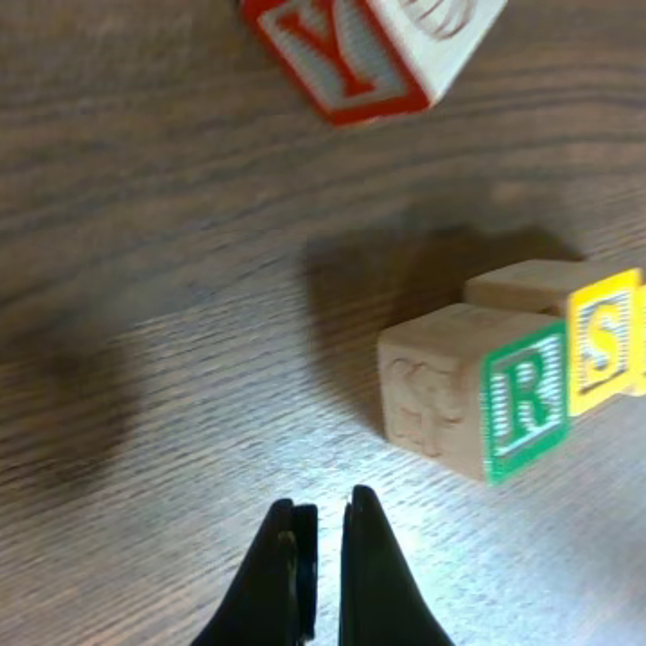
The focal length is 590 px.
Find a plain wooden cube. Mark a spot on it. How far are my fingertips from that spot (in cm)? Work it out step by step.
Where the fingertips would meet: at (302, 529), depth ≈ 9.5 cm
Plain wooden cube: at (472, 359), depth ≈ 11.6 cm
Ahead = object depth - fingertip depth = 11.6 - 9.5 = 2.1 cm
Right of the fingertips ≈ 3.4 cm
Down from the fingertips ≈ -2.6 cm
Distance = sqrt(ahead^2 + right^2 + down^2) = sqrt(2.1^2 + 3.4^2 + (-2.6)^2) = 4.8 cm
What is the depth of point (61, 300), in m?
0.10
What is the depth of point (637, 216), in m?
0.20
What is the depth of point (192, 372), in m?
0.11
